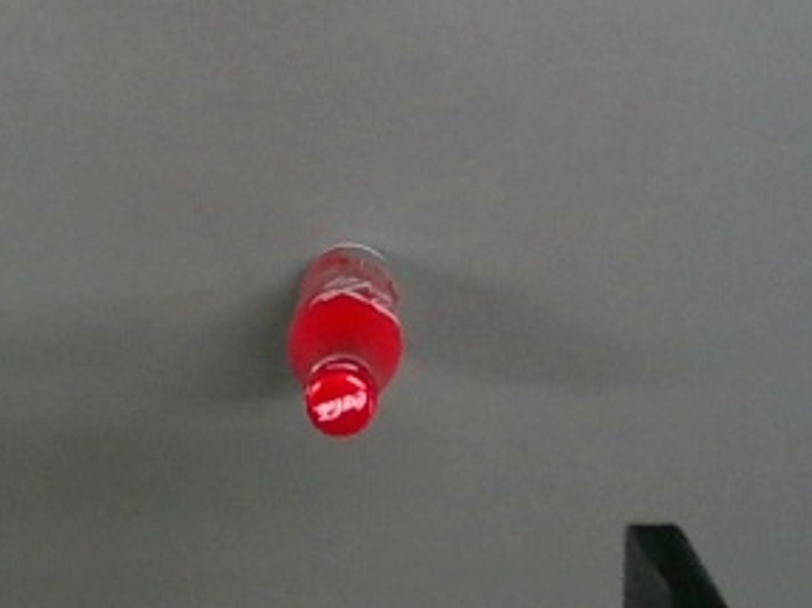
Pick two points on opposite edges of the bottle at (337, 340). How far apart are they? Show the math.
True size ≈ 5.1 cm
Edge pixels: (288, 340), (404, 340)
Apparent size = 404 - 288 = 116 px
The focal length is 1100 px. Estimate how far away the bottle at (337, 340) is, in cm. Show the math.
Depth = focal length × true size / apparent size = 1100 × 5.1 / 116 = 48.4 cm
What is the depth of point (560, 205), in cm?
59.6
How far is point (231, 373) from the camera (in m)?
0.606
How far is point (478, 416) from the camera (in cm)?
60.9
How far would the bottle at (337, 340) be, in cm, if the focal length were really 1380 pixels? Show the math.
Depth = focal length × true size / apparent size = 1380 × 5.1 / 116 = 60.7 cm
